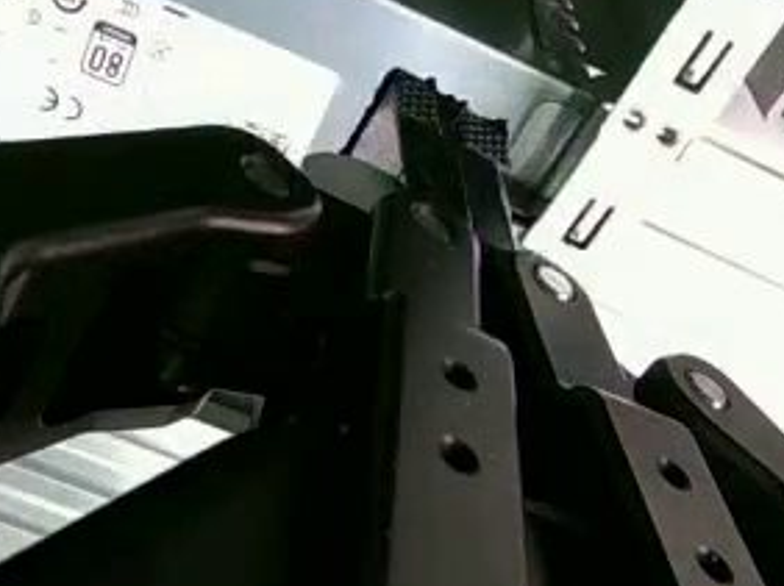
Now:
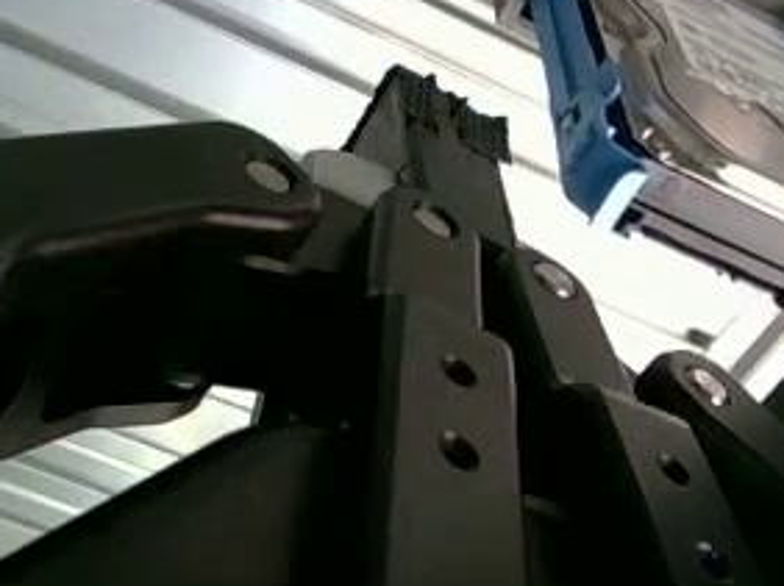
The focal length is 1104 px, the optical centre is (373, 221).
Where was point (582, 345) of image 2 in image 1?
on the gripper
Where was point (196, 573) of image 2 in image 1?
on the gripper
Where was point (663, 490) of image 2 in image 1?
on the gripper
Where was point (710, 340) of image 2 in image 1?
out of view
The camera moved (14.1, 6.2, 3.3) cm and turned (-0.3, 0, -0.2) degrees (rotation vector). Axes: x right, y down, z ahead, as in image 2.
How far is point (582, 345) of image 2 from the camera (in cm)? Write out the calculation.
In image 1: it moves with the camera, so can't triangulate
Depth by eye ≈ 11.8 cm
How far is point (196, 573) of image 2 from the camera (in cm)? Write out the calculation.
In image 1: it moves with the camera, so can't triangulate
Depth by eye ≈ 7.2 cm
